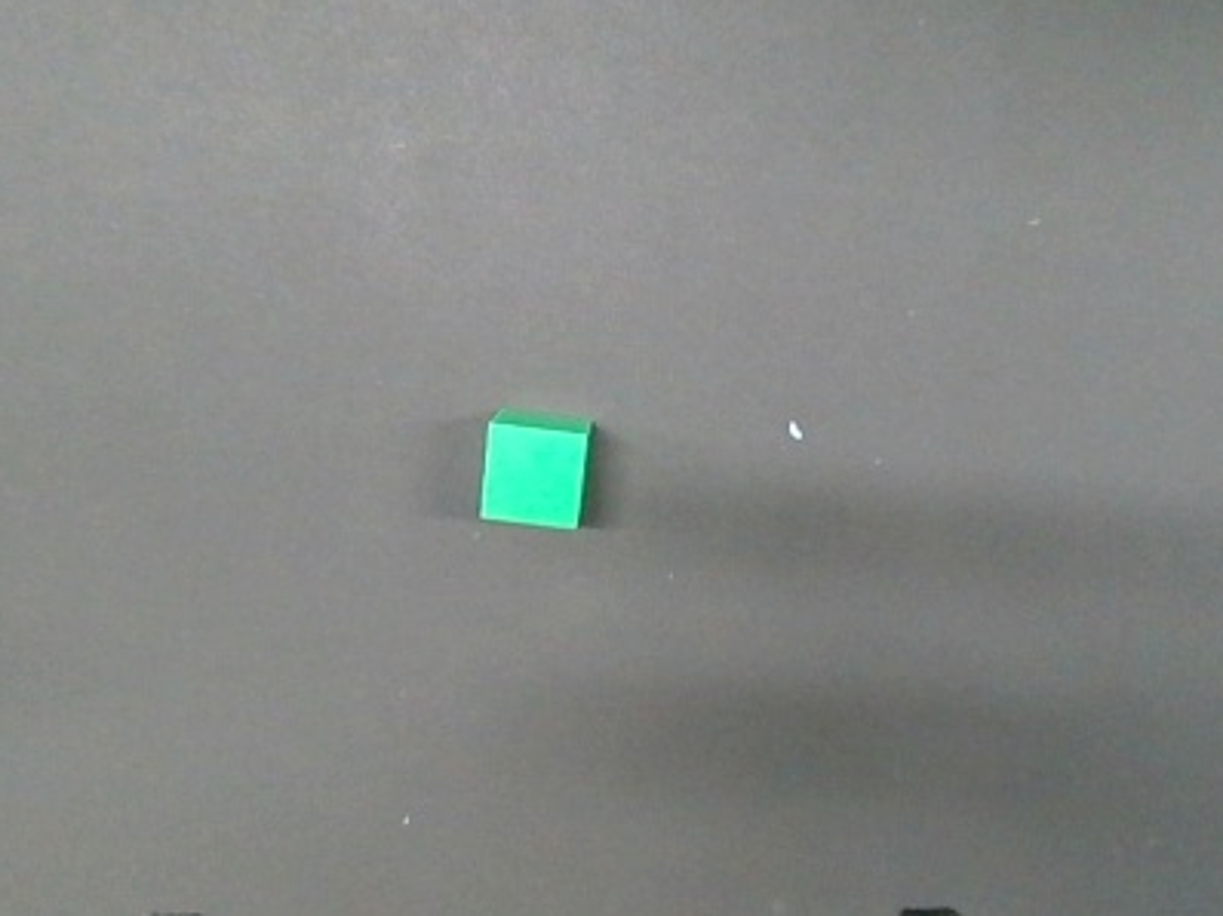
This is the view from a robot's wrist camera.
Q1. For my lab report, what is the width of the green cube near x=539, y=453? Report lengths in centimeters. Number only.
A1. 3.7

